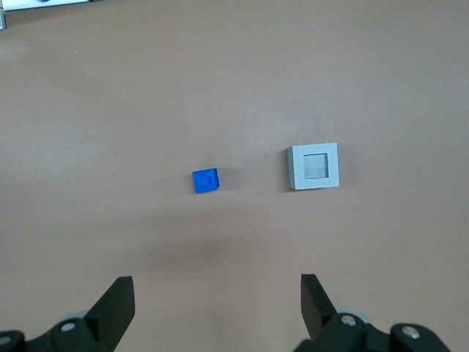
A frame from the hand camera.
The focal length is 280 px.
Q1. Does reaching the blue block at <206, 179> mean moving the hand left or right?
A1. Left, judging by the image.

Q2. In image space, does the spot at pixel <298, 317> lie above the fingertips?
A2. No.

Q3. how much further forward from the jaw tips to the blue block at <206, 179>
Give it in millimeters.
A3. The blue block at <206, 179>: 443 mm.

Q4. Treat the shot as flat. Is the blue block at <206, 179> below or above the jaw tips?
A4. In the shot, the blue block at <206, 179> is above the jaw tips.

